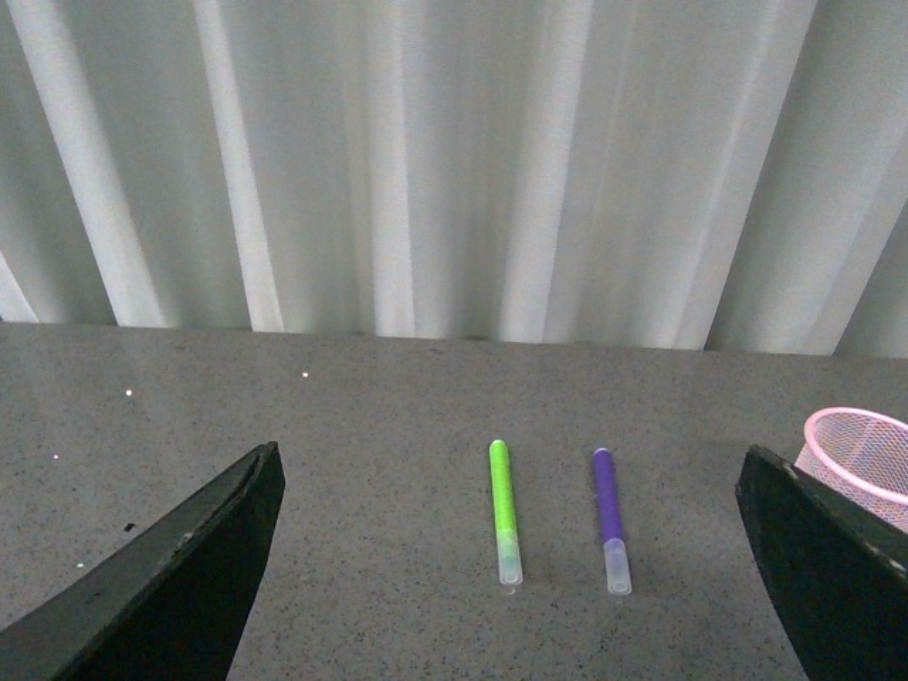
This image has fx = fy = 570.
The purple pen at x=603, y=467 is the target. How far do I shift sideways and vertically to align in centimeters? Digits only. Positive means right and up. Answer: (11.7, -25.2)
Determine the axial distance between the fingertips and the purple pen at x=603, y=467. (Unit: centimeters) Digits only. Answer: 28.1
